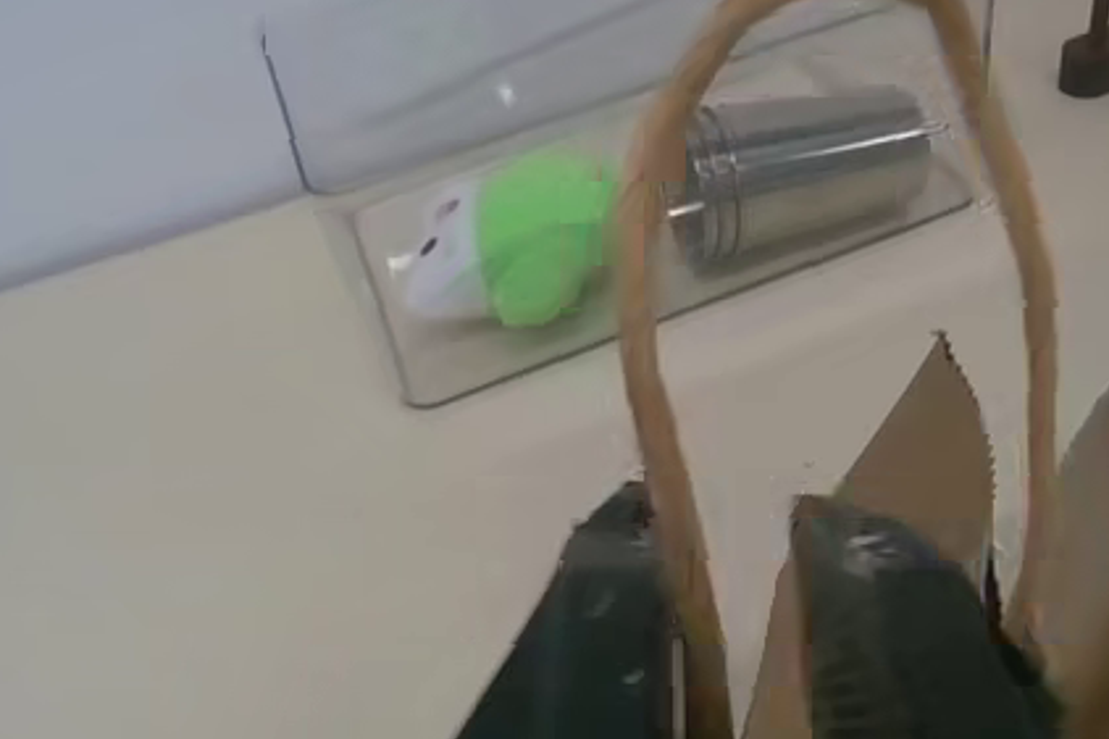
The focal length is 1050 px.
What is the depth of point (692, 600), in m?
0.079
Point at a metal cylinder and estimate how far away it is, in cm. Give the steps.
Pixel: (792, 169)
Edge pixels: (778, 100), (815, 229)
Span in pixels = √((815 − 778)² + (229 − 100)²) = 134 px
Actual span ≈ 4.9 cm
Distance = focal length × actual span ÷ span in pixels = 1050 × 4.9 ÷ 134 = 38.4 cm
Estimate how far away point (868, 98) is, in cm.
38.4
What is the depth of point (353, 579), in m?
0.318
